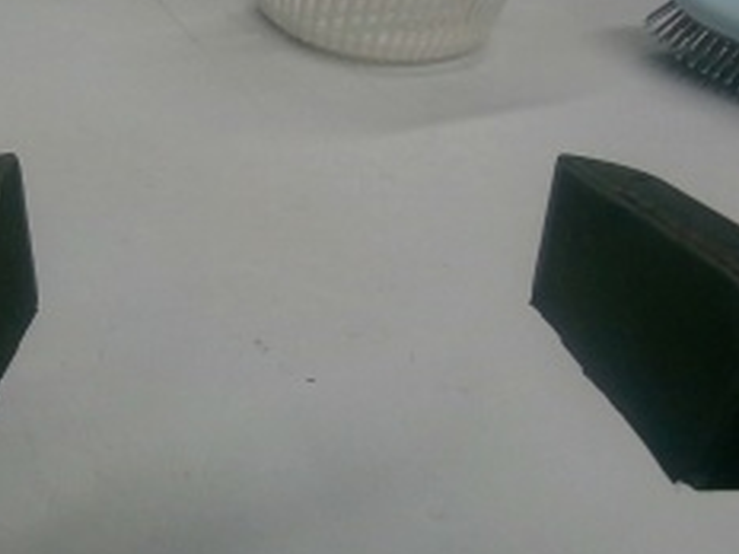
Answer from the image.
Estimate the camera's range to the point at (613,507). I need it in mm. 179
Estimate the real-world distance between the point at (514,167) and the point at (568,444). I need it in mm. 129
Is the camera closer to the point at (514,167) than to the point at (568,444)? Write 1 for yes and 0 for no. 0
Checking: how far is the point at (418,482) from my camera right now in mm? 168
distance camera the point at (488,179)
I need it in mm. 274
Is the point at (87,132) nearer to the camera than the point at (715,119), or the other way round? point at (87,132)
